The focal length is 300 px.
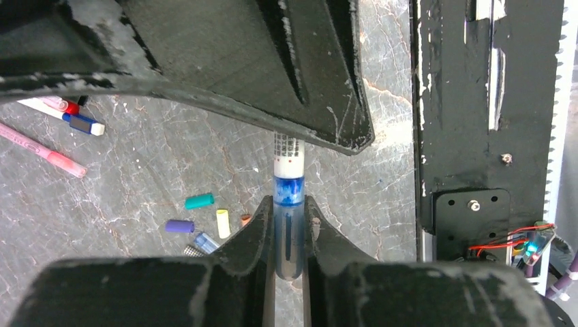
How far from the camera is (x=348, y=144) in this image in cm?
10.5

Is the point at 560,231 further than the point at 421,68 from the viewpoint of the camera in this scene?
Yes

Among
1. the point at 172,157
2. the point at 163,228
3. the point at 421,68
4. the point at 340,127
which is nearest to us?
the point at 340,127

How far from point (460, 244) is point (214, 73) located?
0.319m

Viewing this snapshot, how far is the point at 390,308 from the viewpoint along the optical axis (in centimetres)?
3.1

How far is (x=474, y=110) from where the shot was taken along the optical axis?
0.888ft

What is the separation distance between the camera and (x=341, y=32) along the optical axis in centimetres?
9.1

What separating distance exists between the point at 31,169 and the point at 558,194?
565 mm

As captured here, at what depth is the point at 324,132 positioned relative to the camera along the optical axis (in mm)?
99

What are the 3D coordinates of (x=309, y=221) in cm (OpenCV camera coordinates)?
(0.6, 2.0, 10.6)

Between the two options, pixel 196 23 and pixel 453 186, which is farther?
pixel 453 186

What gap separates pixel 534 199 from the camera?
0.287 m

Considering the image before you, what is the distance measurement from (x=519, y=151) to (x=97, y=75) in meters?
0.333

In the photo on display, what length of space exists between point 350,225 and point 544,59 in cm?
23.1

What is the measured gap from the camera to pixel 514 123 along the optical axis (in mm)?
269

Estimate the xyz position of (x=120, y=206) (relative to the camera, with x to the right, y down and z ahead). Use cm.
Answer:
(-20.0, 4.8, 34.0)

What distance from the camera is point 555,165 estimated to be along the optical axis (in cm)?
27.7

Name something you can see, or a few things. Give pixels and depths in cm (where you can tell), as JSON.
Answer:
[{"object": "pink pen", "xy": [43, 152], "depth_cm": 31.7}, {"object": "translucent blue cap", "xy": [289, 225]}, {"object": "white-barrelled pen", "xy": [287, 152], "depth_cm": 10.3}, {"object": "black base rail", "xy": [463, 136], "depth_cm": 27.8}]
